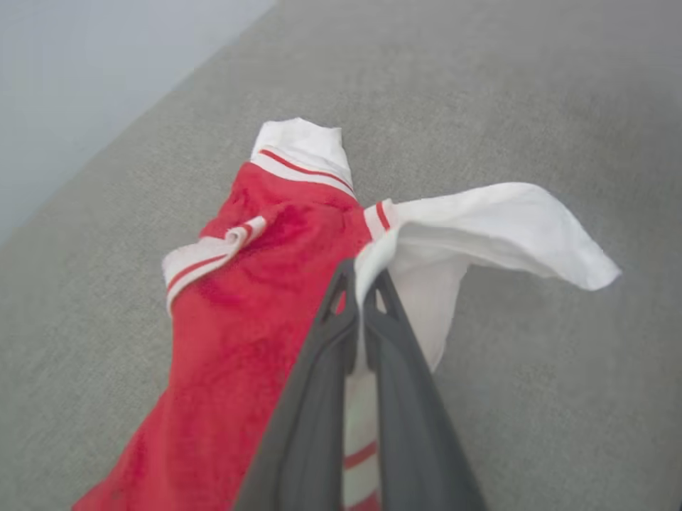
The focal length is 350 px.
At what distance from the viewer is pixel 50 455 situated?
200mm

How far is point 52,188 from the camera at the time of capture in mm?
455

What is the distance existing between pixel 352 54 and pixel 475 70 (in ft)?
0.374

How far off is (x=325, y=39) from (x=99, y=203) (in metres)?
0.253

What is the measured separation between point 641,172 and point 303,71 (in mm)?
284

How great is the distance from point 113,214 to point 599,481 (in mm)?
356

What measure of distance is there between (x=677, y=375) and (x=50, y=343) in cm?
37.3

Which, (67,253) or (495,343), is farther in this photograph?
(67,253)

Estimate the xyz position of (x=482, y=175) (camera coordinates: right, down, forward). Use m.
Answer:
(0.096, -0.055, 0.229)

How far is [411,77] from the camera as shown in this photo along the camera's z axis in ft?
0.931

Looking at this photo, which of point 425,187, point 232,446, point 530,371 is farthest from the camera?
point 425,187

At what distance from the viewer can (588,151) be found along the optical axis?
0.225 meters

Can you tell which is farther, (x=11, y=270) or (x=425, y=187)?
(x=11, y=270)

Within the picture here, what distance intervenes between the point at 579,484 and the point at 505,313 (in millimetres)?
88

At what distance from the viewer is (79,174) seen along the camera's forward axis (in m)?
0.328

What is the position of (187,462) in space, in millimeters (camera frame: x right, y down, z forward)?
(-61, 83, 144)

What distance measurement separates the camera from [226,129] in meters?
0.298

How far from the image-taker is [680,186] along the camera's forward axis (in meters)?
0.204

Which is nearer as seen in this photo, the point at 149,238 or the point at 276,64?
the point at 149,238

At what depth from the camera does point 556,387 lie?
6.80 inches

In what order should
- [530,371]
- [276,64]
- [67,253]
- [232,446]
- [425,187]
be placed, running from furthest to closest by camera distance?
[276,64] > [67,253] > [425,187] > [530,371] > [232,446]

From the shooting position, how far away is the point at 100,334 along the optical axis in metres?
0.229

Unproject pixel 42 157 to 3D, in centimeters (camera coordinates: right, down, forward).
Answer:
(-36.1, -11.9, 43.4)
